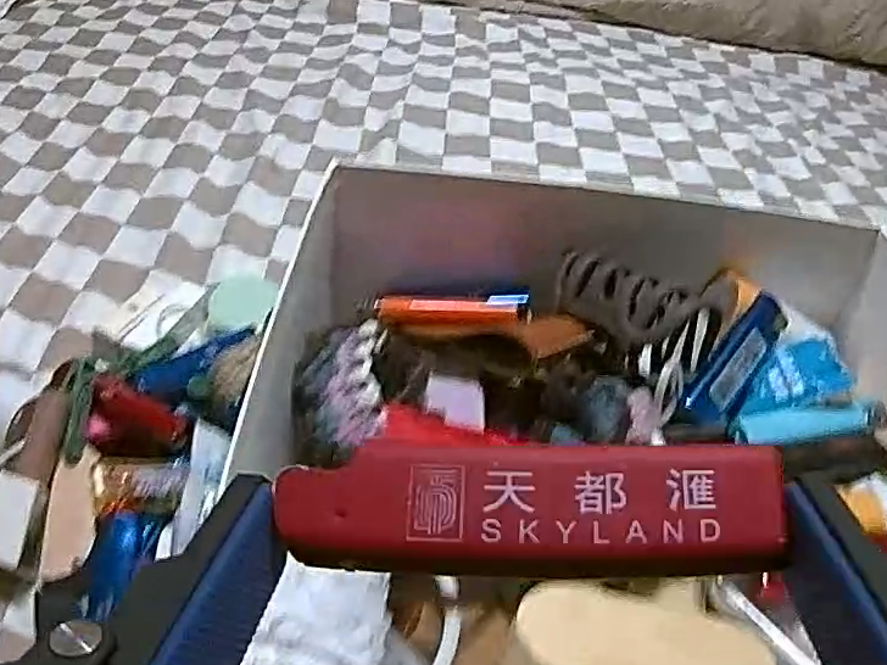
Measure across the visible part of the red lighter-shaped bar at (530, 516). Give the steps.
Physical size ≈ 2.0 cm
Edges: (528, 579), (533, 444)
Apparent size = sqrt((533 - 528)^2 + (579 - 444)^2) = 135 px
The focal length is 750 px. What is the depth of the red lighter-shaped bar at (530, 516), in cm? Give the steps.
Depth = focal length * physical size / apparent size = 750 * 2.0 / 135 = 11.1 cm
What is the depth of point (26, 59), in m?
0.61
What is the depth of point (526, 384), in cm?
32.7
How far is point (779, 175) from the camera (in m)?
0.68
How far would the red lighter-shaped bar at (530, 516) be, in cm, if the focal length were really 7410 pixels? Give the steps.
Depth = focal length * physical size / apparent size = 7410 * 2.0 / 135 = 109.8 cm
